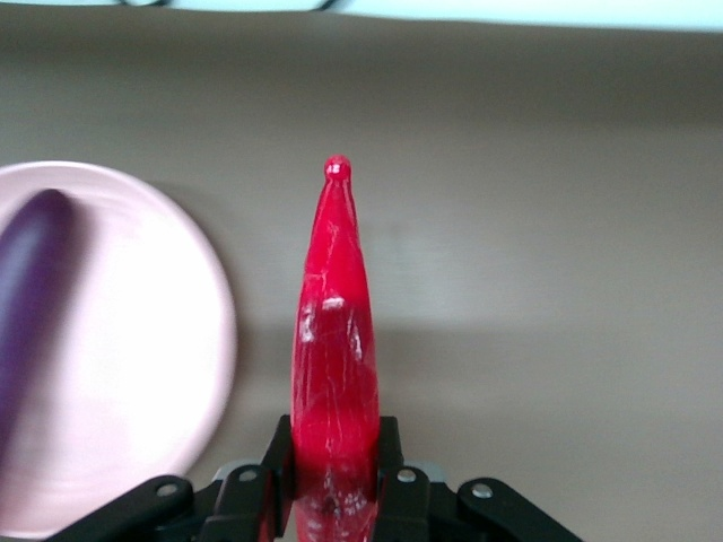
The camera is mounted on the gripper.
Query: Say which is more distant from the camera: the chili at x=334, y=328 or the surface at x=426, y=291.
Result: surface at x=426, y=291
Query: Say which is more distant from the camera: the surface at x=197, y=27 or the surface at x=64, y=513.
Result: surface at x=197, y=27
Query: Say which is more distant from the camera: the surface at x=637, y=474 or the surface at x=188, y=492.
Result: surface at x=637, y=474
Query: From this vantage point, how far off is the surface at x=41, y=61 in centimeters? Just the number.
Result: 28
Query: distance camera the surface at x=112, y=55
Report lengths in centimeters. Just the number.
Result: 27
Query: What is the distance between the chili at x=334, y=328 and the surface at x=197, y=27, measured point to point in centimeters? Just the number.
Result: 25
